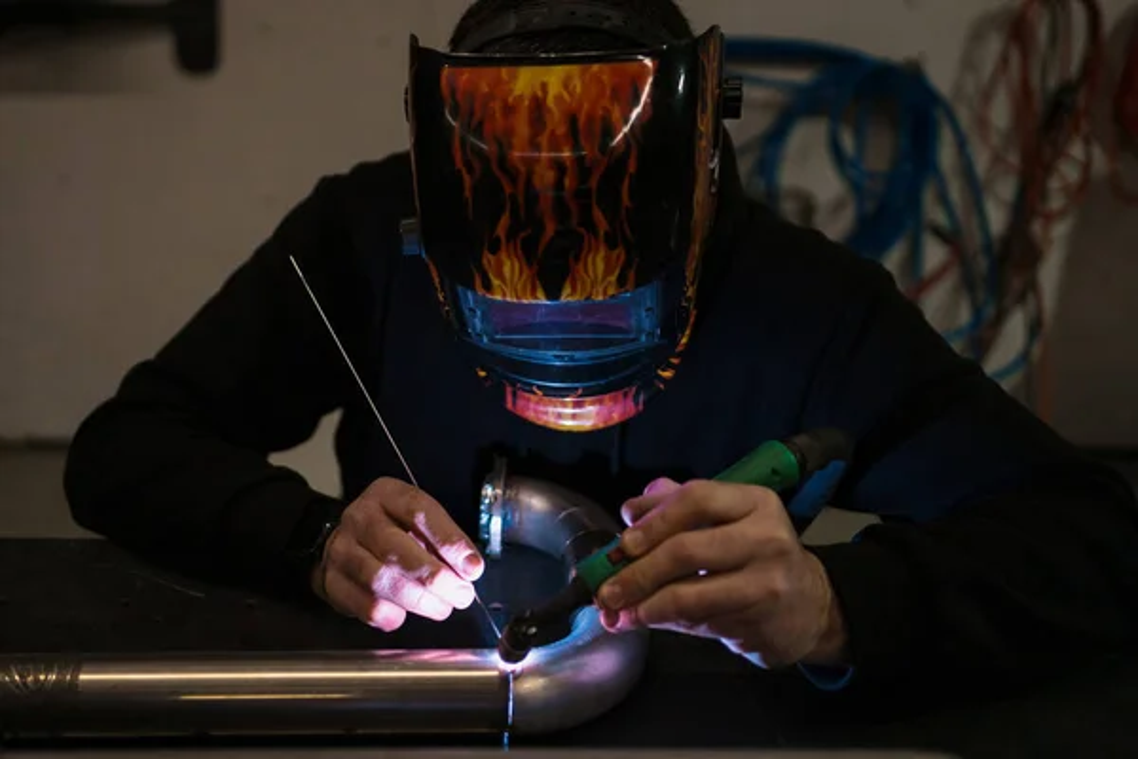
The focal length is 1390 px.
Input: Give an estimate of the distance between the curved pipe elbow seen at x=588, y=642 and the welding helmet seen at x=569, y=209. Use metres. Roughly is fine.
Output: 0.26
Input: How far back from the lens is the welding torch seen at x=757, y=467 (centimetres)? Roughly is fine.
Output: 84
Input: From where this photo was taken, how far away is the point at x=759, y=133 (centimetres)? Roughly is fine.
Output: 172
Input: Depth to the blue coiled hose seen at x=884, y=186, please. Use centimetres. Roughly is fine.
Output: 172
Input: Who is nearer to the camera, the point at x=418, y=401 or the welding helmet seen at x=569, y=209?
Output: welding helmet seen at x=569, y=209
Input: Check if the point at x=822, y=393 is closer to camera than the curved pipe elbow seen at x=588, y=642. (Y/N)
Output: N
